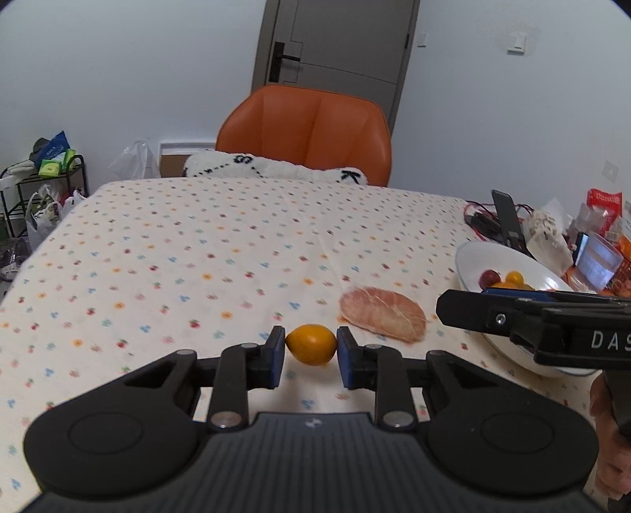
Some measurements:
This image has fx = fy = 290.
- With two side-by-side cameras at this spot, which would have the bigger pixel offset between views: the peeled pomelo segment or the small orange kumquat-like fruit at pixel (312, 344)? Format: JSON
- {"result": "the small orange kumquat-like fruit"}
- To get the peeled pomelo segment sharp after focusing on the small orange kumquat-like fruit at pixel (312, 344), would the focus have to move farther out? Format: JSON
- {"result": "yes"}
